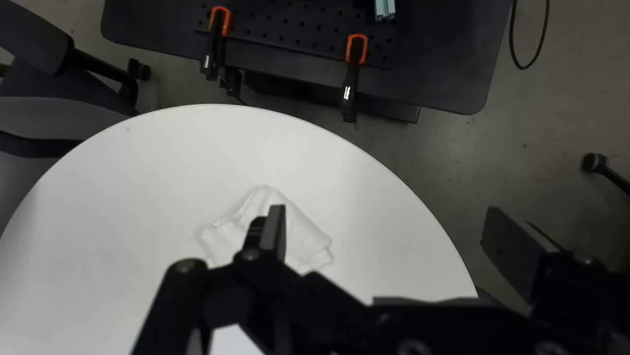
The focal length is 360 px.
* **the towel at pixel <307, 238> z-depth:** 21.6 inches
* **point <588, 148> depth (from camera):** 47.9 inches
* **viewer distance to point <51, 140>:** 25.4 inches
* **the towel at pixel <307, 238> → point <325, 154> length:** 5.2 inches
